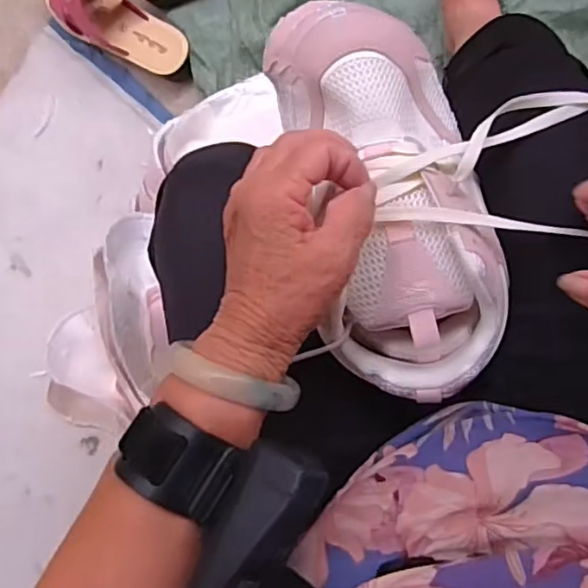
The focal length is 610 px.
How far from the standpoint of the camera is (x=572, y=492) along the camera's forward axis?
0.964 ft

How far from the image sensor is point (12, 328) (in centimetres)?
88.1

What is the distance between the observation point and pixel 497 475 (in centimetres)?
31.5

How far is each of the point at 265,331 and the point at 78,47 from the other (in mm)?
707

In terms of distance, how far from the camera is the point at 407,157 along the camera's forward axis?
0.352 meters

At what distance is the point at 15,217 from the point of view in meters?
0.864

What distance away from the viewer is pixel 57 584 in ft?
0.928

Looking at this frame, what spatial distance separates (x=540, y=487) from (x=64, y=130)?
0.753 m

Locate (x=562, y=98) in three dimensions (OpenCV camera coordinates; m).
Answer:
(0.169, -0.123, 0.354)

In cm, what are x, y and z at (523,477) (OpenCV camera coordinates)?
(12.3, 9.6, 30.8)

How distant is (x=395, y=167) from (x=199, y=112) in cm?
40.7

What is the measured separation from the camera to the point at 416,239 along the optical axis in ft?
1.142

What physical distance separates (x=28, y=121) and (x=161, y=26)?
22.2cm

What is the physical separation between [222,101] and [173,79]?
136 millimetres

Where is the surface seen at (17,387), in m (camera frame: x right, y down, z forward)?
(-0.357, 0.121, 0.877)

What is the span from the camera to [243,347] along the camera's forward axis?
0.935 feet

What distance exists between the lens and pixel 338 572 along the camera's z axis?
325mm
